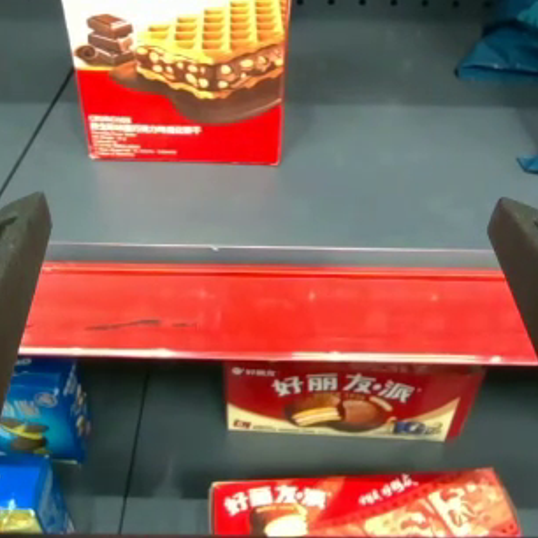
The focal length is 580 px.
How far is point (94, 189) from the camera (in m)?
0.271
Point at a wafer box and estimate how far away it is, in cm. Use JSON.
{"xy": [308, 398], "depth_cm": 59.7}
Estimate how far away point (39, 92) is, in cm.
35.4
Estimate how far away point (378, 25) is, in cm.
45.2
